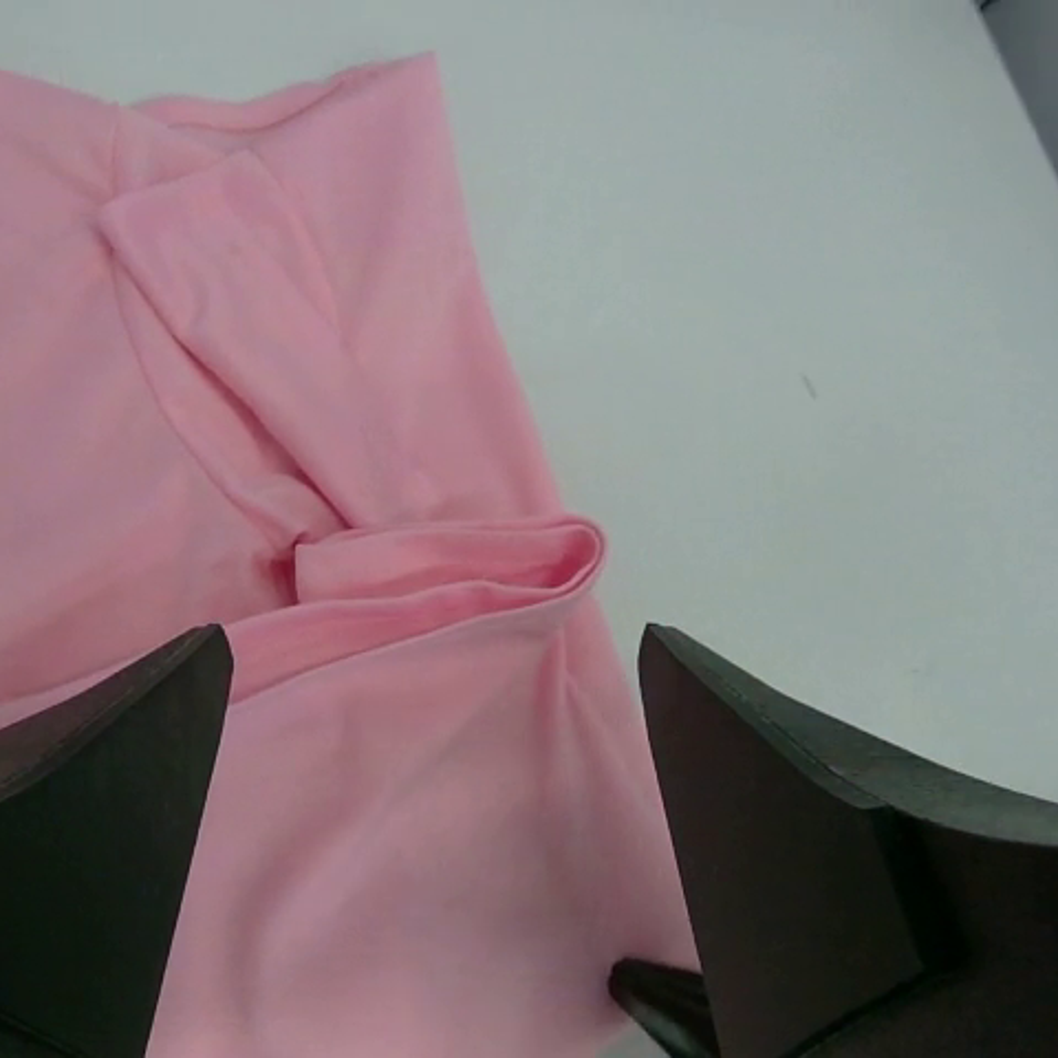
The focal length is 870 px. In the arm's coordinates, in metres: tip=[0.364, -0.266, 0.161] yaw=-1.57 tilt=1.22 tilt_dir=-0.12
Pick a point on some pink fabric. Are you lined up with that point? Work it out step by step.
Pink fabric: pixel (188, 380)
Going straight down, the gripper lands at: (289, 727)
Offset right in the image: about -0.042 m
Offset up in the image: about 0.117 m
Image right, in the arm's axes = (cos(yaw), sin(yaw)) = (cos(-1.57), sin(-1.57)) = (0.001, -1.000)
Image up, in the arm's axes = (-sin(yaw), cos(yaw)) = (1.000, 0.001)
Move = offset right * image right + offset up * image up = -0.042 * (0.001, -1.000) + 0.117 * (1.000, 0.001) = (0.117, 0.042) m
Target = tip + move = (0.364, -0.266) + (0.117, 0.042) = (0.481, -0.224) m
Length of the move = sqrt(0.117^2 + 0.042^2) = 0.124 m
Lined up (within 0.02 m)? 0.124 >= 0.02, so no
